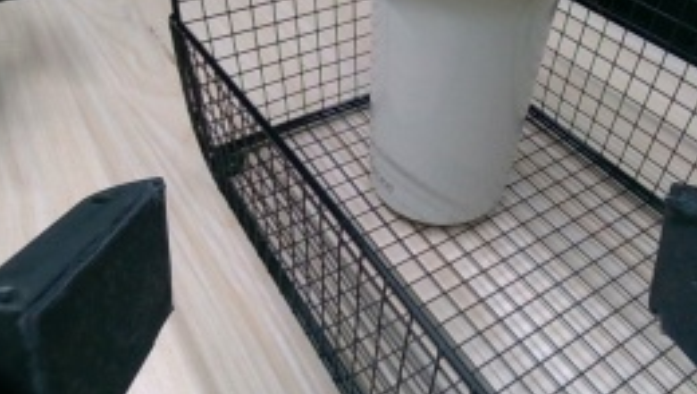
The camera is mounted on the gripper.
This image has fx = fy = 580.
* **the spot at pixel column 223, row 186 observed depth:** 34 cm.
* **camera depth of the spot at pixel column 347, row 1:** 51 cm.
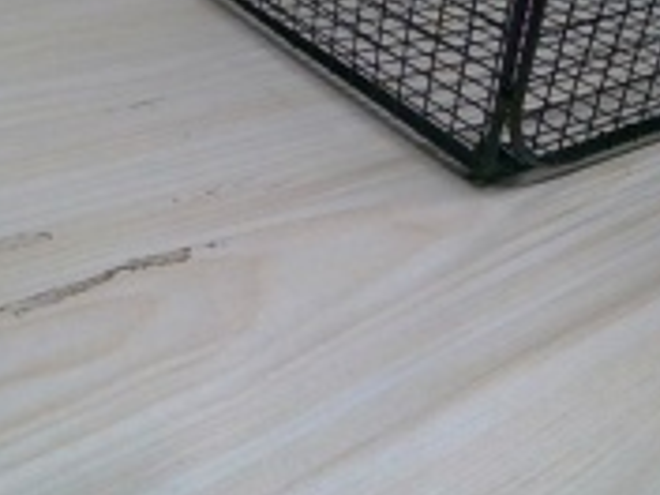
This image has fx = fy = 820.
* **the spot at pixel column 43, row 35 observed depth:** 33 cm.
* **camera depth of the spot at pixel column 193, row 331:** 20 cm.
